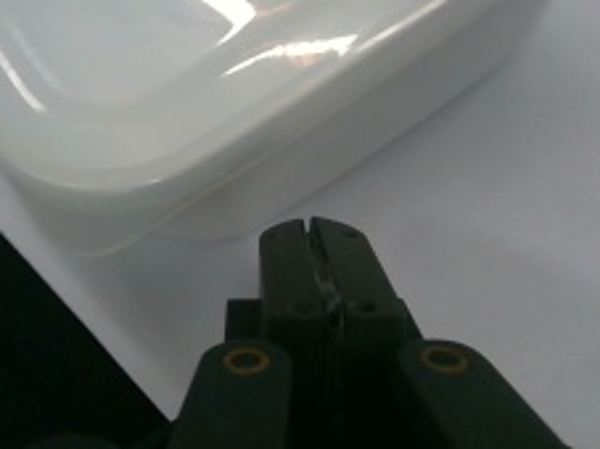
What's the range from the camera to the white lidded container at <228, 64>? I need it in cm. about 15.9 cm
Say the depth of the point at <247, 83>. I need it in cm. about 15.4 cm
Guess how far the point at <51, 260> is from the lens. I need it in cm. about 15.7 cm
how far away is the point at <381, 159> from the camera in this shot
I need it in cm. about 15.0 cm
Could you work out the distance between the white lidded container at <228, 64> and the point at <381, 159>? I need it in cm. about 5.0 cm
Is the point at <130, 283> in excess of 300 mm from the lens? nope
